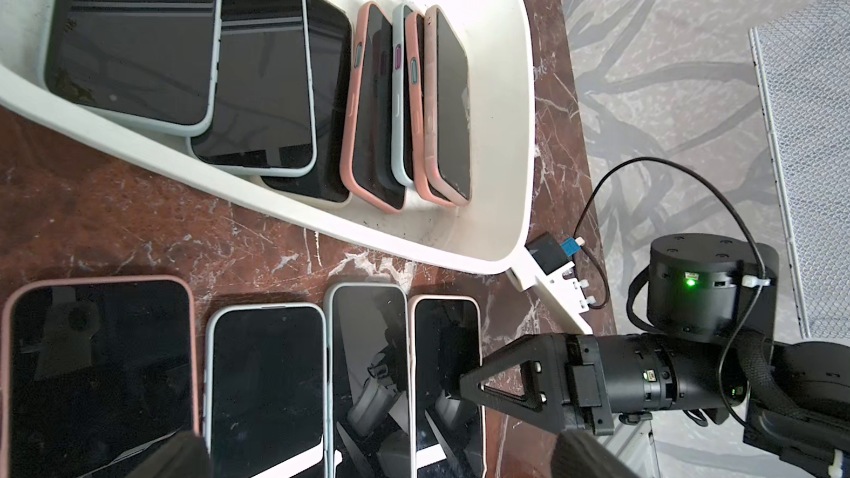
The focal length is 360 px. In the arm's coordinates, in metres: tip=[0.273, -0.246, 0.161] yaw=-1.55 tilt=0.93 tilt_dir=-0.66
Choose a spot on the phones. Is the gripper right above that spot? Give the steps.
Phones: pixel (265, 399)
Going straight down, the gripper lands at: (218, 385)
Gap right in the image ≈ 0.028 m
Gap up in the image ≈ -0.010 m
Image right, in the arm's axes = (cos(yaw), sin(yaw)) = (cos(-1.55), sin(-1.55)) = (0.021, -1.000)
Image up, in the arm's axes = (-sin(yaw), cos(yaw)) = (1.000, 0.021)
Move = gap right × image right + gap up × image up = 0.028 × (0.021, -1.000) + (-0.010) × (1.000, 0.021) = (-0.009, -0.028) m
New position = tip + move = (0.273, -0.246) + (-0.009, -0.028) = (0.264, -0.274) m
Length of the move = √((-0.009)² + (-0.028)²) = 0.029 m
Lined up (within 0.02 m)? 0.029 ≥ 0.02, so no
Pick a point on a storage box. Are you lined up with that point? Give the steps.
Storage box: pixel (480, 236)
Going straight down, the gripper lands at: (218, 385)
Gap right in the image ≈ 0.196 m
Gap up in the image ≈ 0.099 m
Image right, in the arm's axes = (cos(yaw), sin(yaw)) = (cos(-1.55), sin(-1.55)) = (0.021, -1.000)
Image up, in the arm's axes = (-sin(yaw), cos(yaw)) = (1.000, 0.021)
Move = gap right × image right + gap up × image up = 0.196 × (0.021, -1.000) + 0.099 × (1.000, 0.021) = (0.103, -0.194) m
New position = tip + move = (0.273, -0.246) + (0.103, -0.194) = (0.376, -0.440) m
Length of the move = √(0.103² + (-0.194)²) = 0.220 m
Lined up (within 0.02 m)? 0.220 ≥ 0.02, so no
